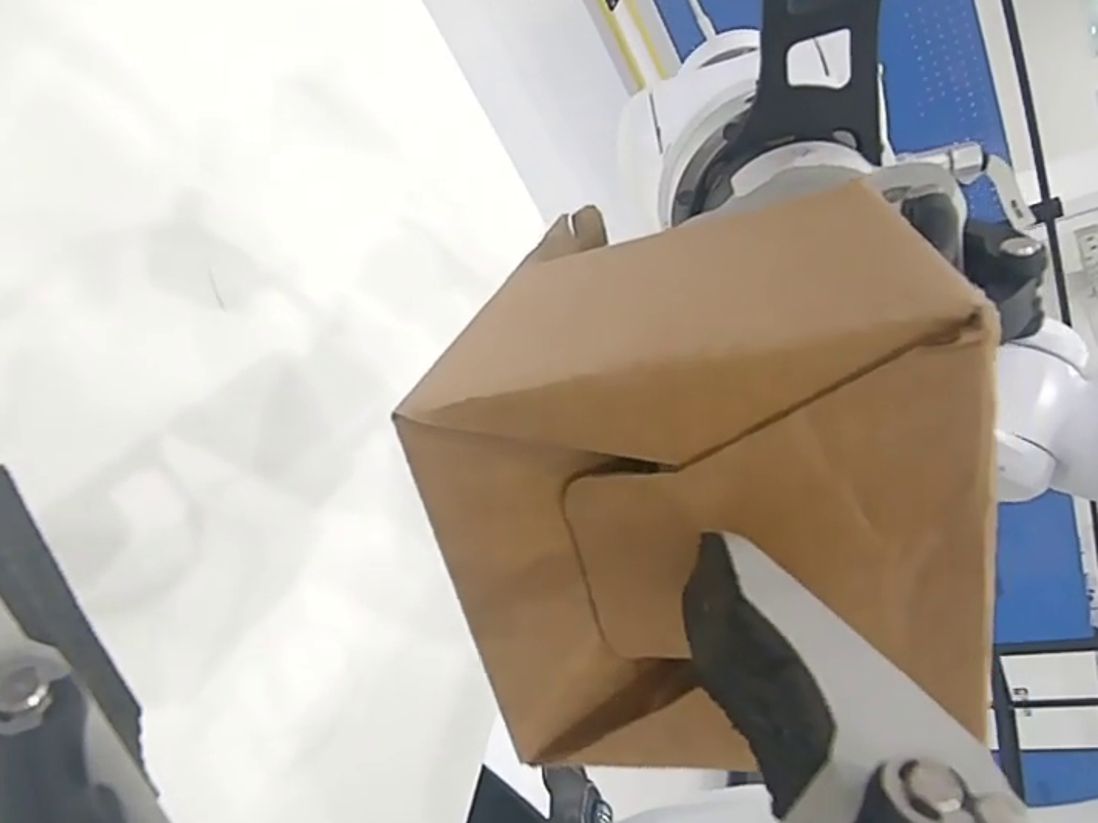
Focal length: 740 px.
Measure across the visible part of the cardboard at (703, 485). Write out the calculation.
Actual size ≈ 8.1 cm
Edges: (426, 512), (992, 457)
Apparent size = √((992 − 426)² + (512 − 457)²) = 569 px
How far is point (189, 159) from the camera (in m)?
0.357
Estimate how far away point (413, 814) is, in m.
0.410
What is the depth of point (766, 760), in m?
0.096
